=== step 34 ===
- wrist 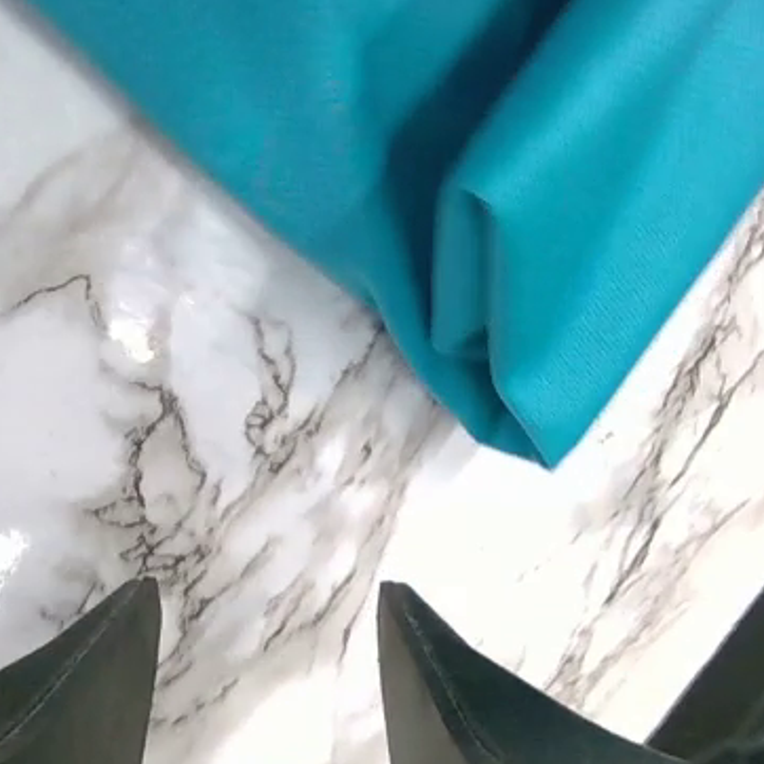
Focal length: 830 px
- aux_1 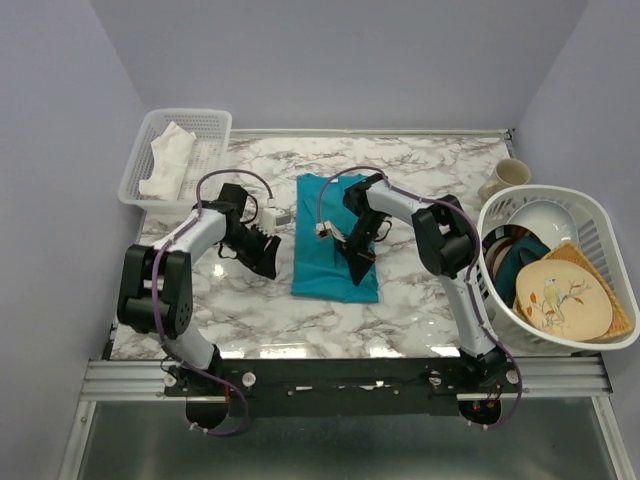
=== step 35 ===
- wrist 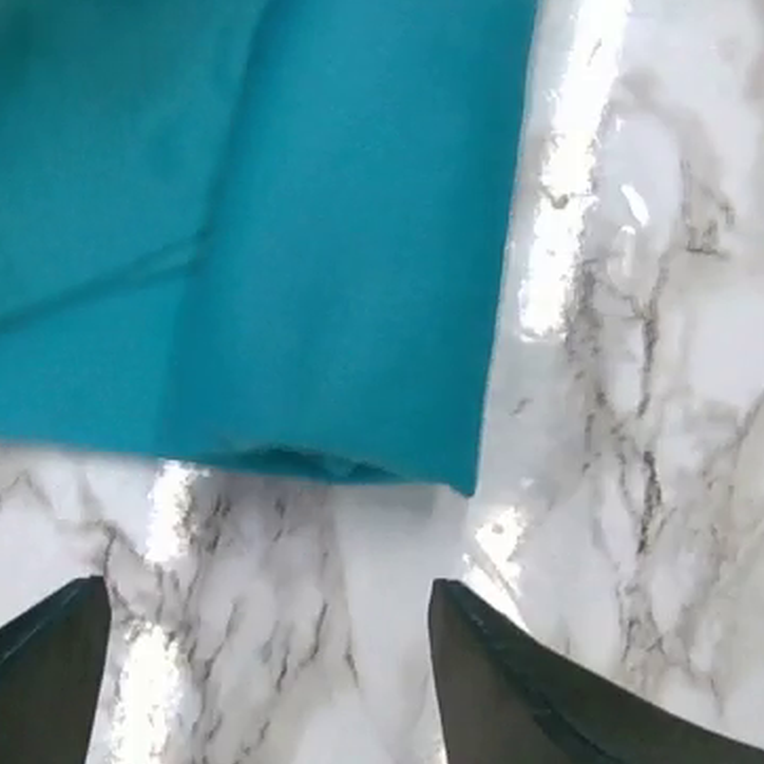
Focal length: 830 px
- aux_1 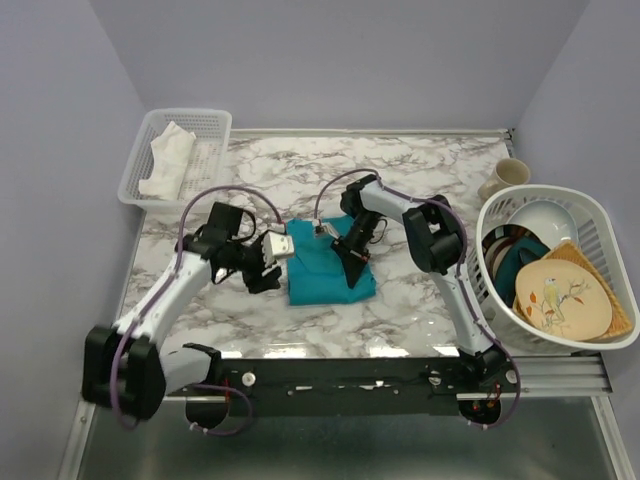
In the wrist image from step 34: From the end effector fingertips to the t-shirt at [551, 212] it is 8.4 centimetres.
